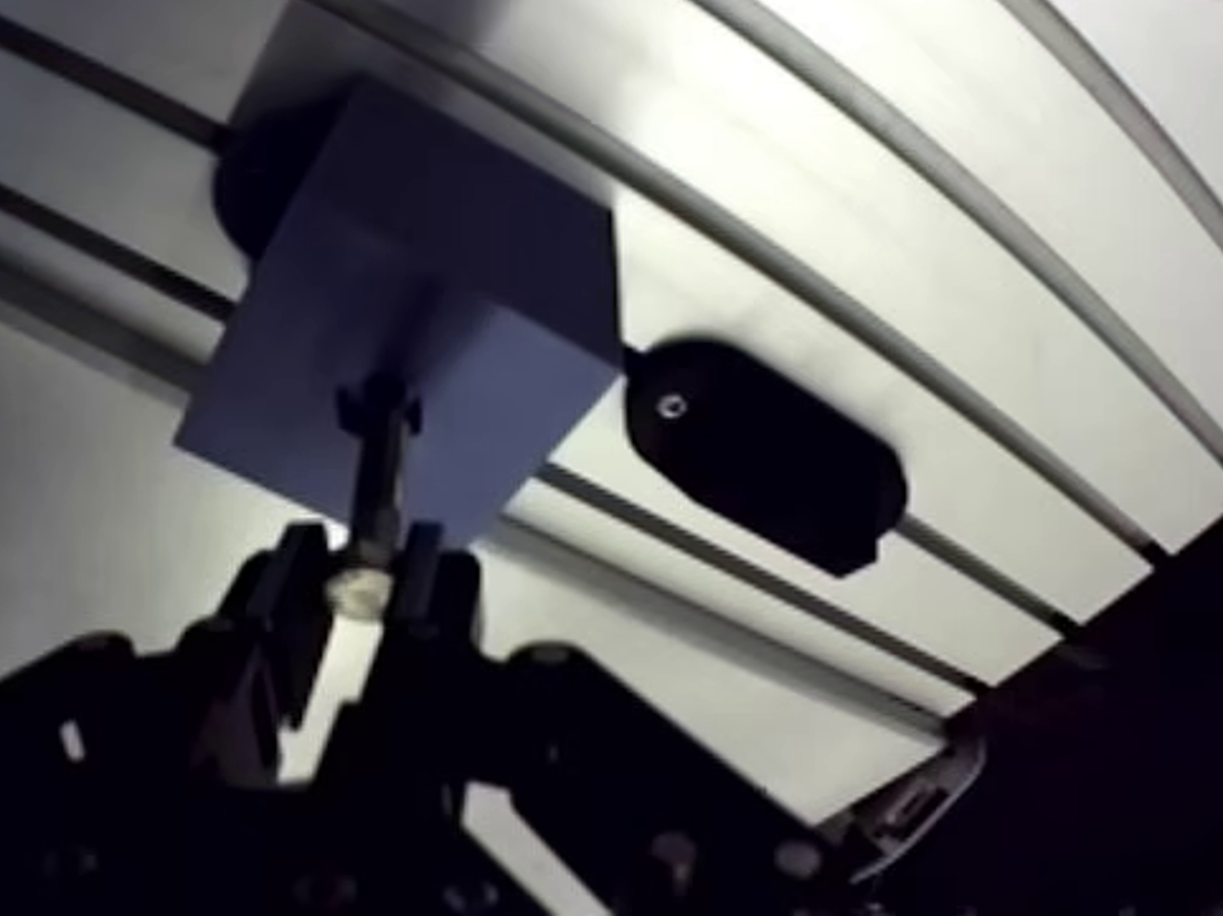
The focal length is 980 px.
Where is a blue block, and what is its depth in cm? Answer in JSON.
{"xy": [435, 252], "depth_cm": 18.7}
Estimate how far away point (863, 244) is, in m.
0.251
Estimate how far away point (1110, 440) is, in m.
0.292
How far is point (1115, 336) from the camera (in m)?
0.274
